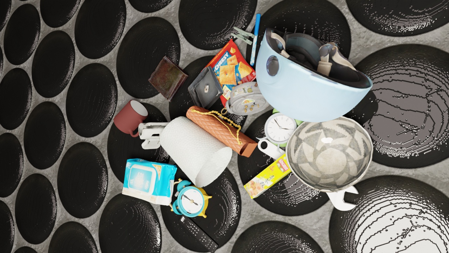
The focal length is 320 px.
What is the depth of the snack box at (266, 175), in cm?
79.7
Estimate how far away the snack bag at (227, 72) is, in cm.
88.3
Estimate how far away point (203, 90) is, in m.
0.890
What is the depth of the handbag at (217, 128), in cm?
82.7
